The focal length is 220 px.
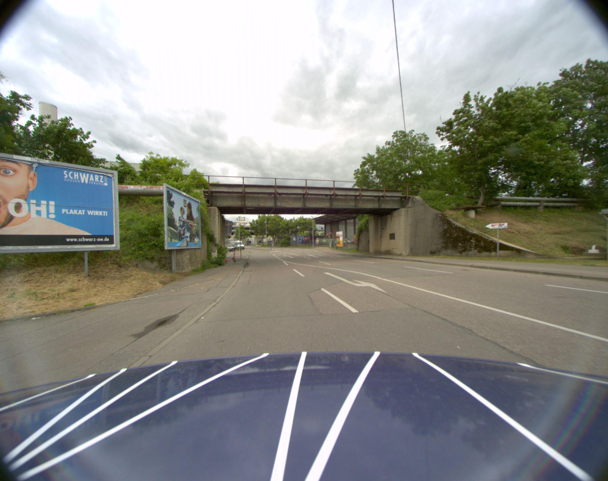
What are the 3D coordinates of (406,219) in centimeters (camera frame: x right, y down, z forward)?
(953, -196, 2007)

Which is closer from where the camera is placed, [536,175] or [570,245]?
[570,245]

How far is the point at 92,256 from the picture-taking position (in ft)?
26.5

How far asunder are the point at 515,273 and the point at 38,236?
57.8ft

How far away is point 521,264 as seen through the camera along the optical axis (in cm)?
1236

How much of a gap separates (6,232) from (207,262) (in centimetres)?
847

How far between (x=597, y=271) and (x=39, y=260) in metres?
20.7

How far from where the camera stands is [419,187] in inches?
1204

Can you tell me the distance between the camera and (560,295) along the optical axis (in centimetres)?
614

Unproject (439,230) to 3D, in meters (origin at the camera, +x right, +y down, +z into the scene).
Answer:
(10.81, -0.82, 17.18)

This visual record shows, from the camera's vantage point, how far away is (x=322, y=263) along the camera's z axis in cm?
1844

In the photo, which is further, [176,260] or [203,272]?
[203,272]

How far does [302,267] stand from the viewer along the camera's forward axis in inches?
591

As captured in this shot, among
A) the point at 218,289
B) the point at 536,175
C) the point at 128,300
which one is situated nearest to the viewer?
the point at 128,300

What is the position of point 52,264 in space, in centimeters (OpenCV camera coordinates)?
(-860, 83, 740)

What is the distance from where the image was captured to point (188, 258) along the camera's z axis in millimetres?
11407

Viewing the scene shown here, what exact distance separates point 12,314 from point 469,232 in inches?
849

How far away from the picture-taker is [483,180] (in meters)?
16.6

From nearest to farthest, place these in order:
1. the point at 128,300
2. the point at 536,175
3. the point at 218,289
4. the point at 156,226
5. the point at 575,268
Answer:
the point at 128,300 < the point at 218,289 < the point at 156,226 < the point at 575,268 < the point at 536,175

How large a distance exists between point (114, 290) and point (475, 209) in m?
22.7

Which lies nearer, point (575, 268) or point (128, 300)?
point (128, 300)

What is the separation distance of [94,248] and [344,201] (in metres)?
16.6

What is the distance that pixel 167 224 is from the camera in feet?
31.1
